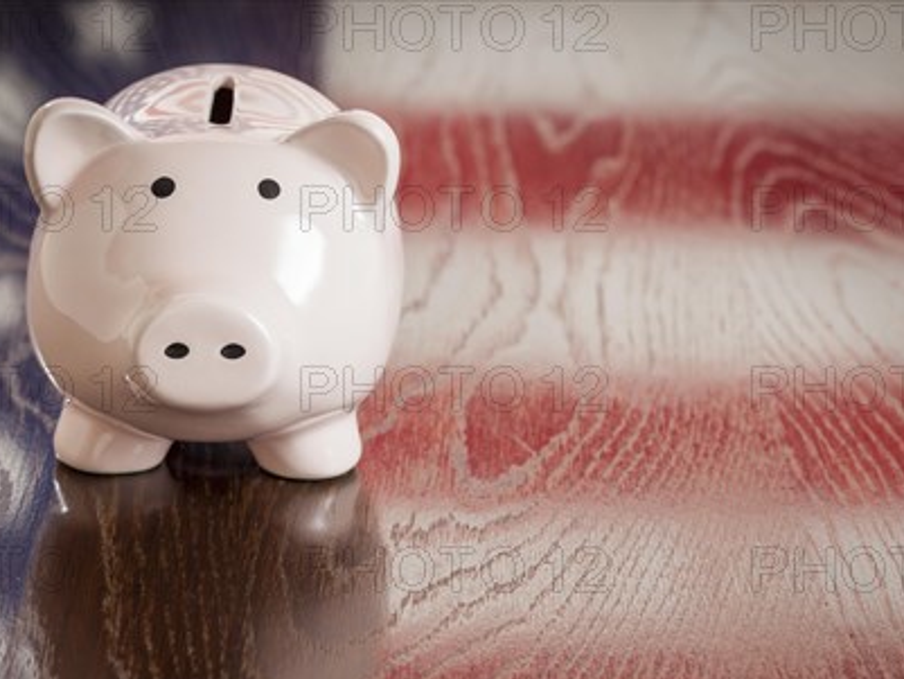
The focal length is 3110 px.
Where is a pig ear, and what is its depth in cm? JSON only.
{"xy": [68, 143], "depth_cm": 77.0}
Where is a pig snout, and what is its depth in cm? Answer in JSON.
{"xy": [204, 357], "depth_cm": 75.6}
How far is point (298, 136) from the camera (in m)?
0.776
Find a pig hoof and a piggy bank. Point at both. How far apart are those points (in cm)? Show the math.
Pig hoof: at (104, 445), depth ≈ 80.2 cm
Piggy bank: at (215, 269), depth ≈ 75.5 cm
Offset in the image plane ≈ 5.4 cm
Depth offset = 80.2 - 75.5 = 4.7 cm
Total distance = √(offset in the image plane² + depth offset²) = √(5.4² + 4.7²) = 7.2 cm
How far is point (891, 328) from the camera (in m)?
0.947
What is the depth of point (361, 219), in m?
0.781
